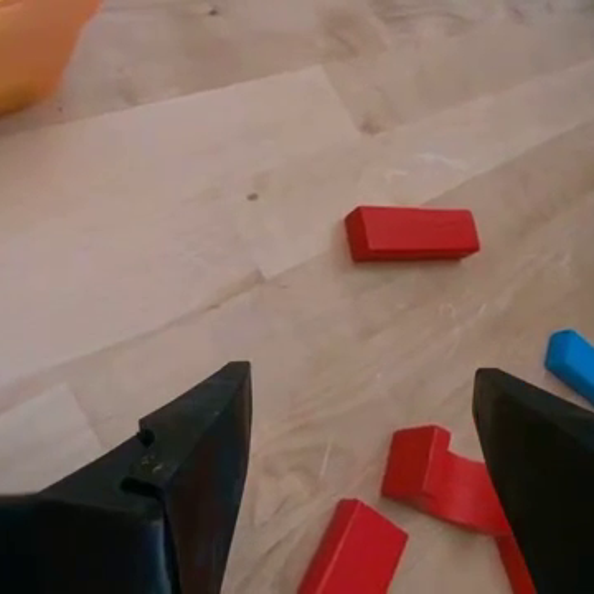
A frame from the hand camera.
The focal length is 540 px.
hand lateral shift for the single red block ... right by 37 millimeters
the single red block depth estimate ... 273 millimeters
